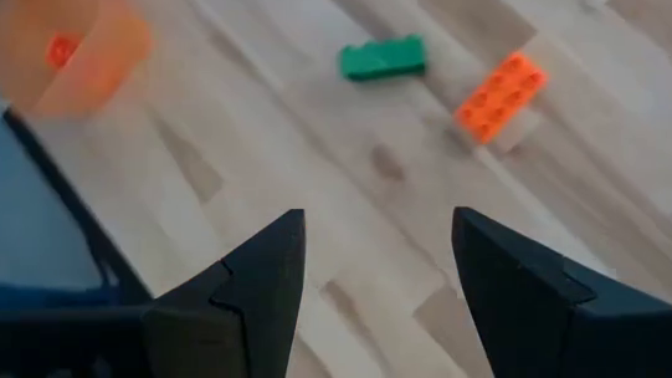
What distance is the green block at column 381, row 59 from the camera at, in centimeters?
30.8 cm

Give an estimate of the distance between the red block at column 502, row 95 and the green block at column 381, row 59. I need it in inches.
3.6 in

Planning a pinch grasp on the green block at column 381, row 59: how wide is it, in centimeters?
2.8 cm

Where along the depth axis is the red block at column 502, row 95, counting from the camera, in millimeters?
290 mm

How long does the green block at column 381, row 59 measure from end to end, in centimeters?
6.6 cm

